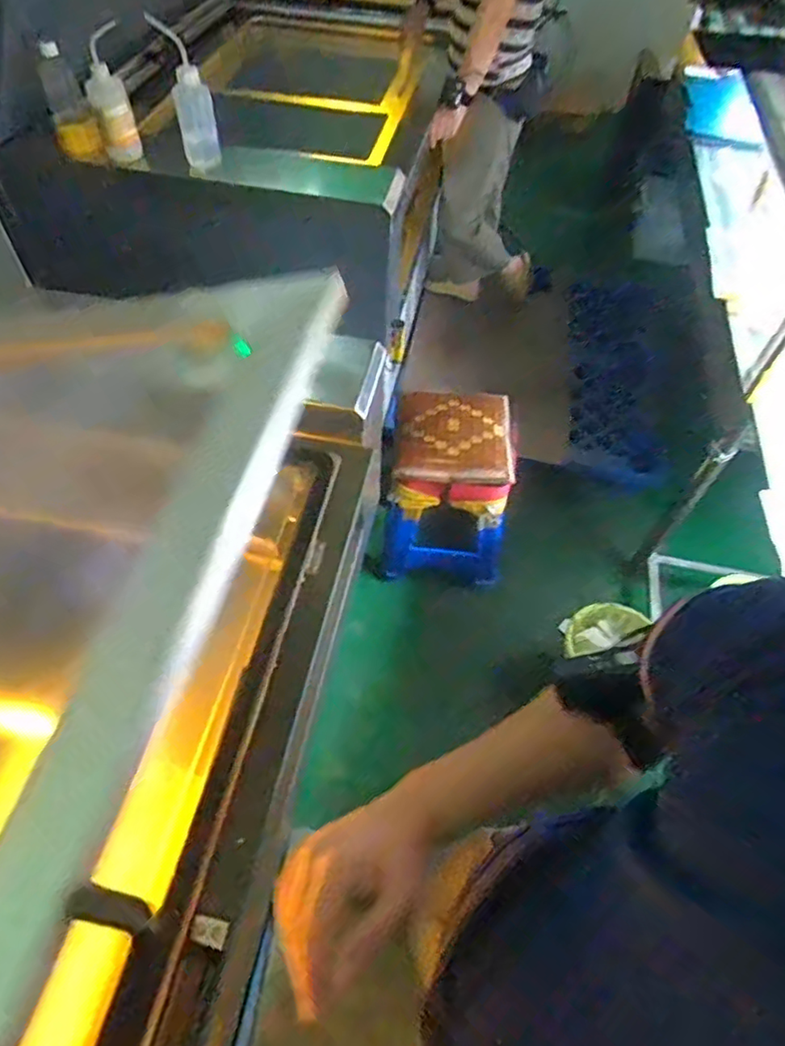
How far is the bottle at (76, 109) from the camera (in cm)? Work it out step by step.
Edges: (48, 40), (87, 162)
Real span ~ 27.2 cm
Span in the image = sqrt((87 - 48)**2 + (162 - 40)**2) = 128 px
Focal length ~ 610 px
Depth = focal length * real span / span in the image = 610 * 27.2 / 128 = 129.6 cm
